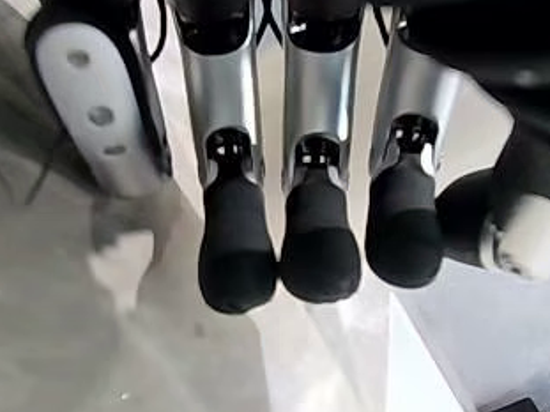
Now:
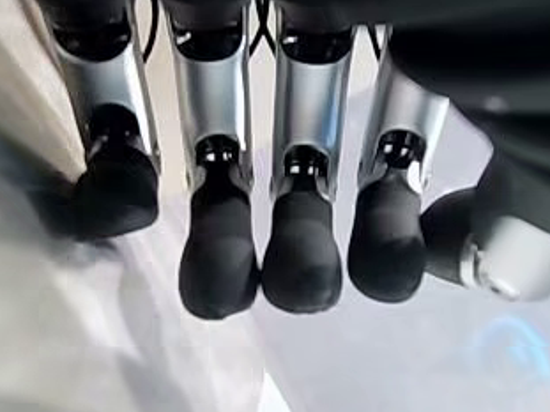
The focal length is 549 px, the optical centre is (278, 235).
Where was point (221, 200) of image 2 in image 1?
moved
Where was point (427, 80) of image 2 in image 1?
on the gripper
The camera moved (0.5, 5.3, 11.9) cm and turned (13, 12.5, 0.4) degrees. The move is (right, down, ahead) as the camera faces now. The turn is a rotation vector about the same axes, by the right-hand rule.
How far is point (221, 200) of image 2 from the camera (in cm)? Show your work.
Same point in image 1: it moved, so can't triangulate
Estimated depth ≈ 13.4 cm
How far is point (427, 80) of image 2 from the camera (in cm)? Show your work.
Same point in image 1: it moves with the camera, so can't triangulate
Estimated depth ≈ 7.8 cm
